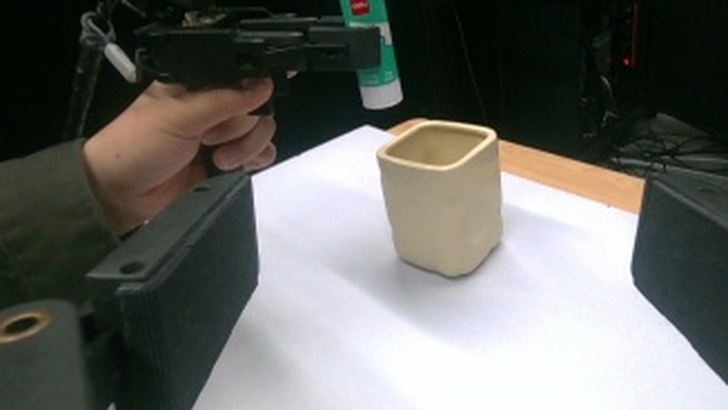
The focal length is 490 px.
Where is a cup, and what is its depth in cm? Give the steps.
Pixel: (439, 141)
Edges: (435, 120), (447, 274)
Span in the image = sqrt((447 - 435)**2 + (274 - 120)**2) = 154 px
Actual span ~ 13.4 cm
Depth = focal length * actual span / span in the image = 490 * 13.4 / 154 = 42.6 cm
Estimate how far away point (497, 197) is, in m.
0.407
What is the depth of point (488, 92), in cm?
176.2
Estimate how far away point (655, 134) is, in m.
2.021
